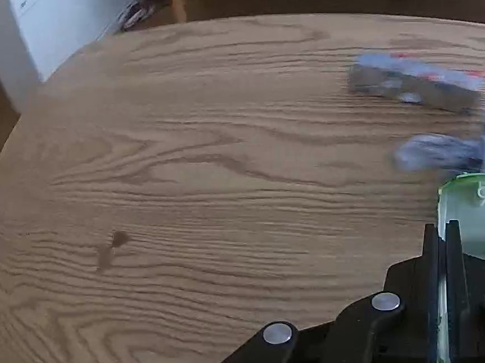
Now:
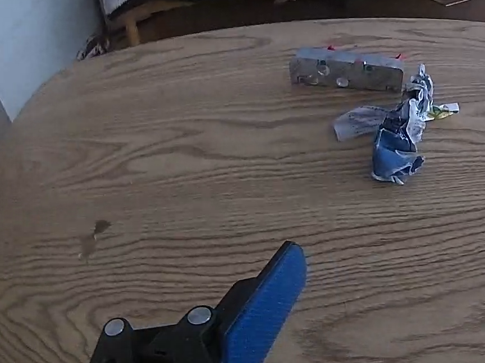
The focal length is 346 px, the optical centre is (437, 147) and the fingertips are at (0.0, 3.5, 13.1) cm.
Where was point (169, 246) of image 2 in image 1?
[196, 278]
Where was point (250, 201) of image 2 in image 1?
[296, 237]
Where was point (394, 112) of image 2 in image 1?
[473, 149]
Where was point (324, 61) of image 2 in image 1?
[393, 73]
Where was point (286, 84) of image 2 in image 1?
[341, 90]
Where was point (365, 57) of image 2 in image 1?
[439, 72]
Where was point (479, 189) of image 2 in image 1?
out of view
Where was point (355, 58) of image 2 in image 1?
[428, 72]
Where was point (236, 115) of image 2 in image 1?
[284, 123]
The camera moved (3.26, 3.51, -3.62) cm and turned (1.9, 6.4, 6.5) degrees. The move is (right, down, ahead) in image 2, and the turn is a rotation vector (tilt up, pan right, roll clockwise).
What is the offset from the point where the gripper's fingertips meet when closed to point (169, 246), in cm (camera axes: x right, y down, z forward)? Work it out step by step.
Match in image 1: (196, 278)
Lens distortion: too large to triangulate
Depth ≈ 18.5 cm
Right of the camera ≈ -19.2 cm
Down from the camera ≈ 7.1 cm
From the fingertips = (right, down, depth) − fingertips = (-19.2, 7.1, 18.5) − (0.0, 3.5, 13.1) = (-19.2, 3.6, 5.4) cm
Between the fingers? no
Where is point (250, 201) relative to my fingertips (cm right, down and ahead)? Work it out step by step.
Match in image 1: (296, 237)
Lens distortion: large, but it has little effect on this depth
Without the rotation = (296, 237) rotated by (-1.9, -6.4, -6.5) degrees = (260, 273)
Parallax in y = 273 − 201 = 72 px
Pixels from centre = 273 − 147 = 126 px
Depth = (focal length × move down − pixels from centre × move ahead) / parallax = (346 × 3.51 − 126 × (-3.62)) / 72 = (1214.46 − (-456.12)) / 72 = 1670.58 / 72 = 23.2 cm
Right of the camera ≈ -14.1 cm
Down from the camera ≈ 4.1 cm
From the fingertips = (right, down, depth) − fingertips = (-14.1, 4.1, 23.2) − (0.0, 3.5, 13.1) = (-14.1, 0.6, 10.1) cm
Between the fingers? no
